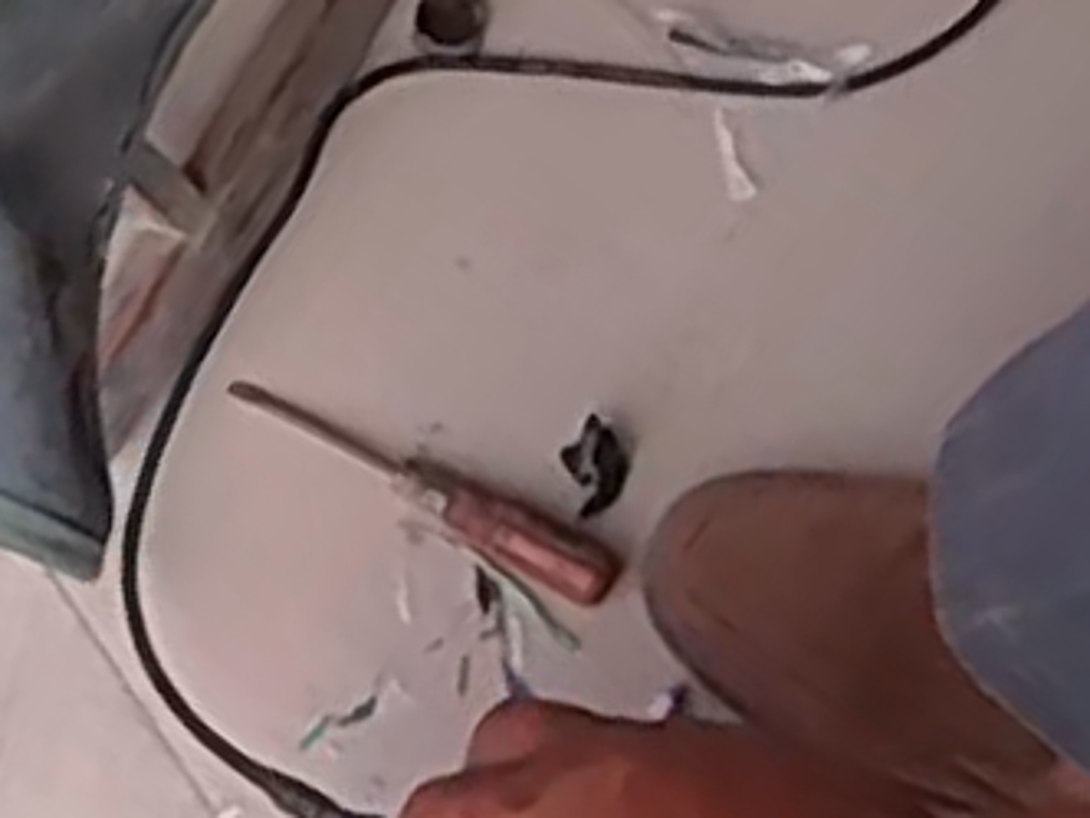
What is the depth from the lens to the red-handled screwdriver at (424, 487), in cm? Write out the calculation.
Edges: (229, 398), (617, 581)
True size parallel to the image plane ≈ 14.8 cm
Size in the image = sqrt((617 - 229)^2 + (581 - 398)^2) = 429 px
Focal length ≈ 2040 px
Distance = focal length * true size / size in the image = 2040 * 14.8 / 429 = 70.4 cm
